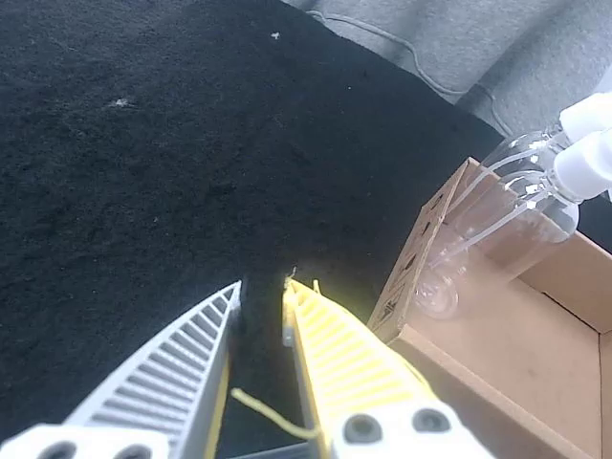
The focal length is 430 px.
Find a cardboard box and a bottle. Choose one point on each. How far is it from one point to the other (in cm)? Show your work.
Cardboard box: at (521, 362), depth ≈ 26.4 cm
Bottle: at (523, 217), depth ≈ 22.2 cm
Difference in the image plane ≈ 9.0 cm
Depth difference = 26.4 − 22.2 = 4.2 cm
Total distance = √(difference in the image plane² + depth difference²) = √(9.0² + 4.2²) = 9.9 cm
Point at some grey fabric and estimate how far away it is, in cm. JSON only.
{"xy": [514, 61], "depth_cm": 60.5}
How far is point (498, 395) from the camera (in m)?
0.173
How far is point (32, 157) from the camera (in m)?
0.236
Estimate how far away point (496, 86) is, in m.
0.636
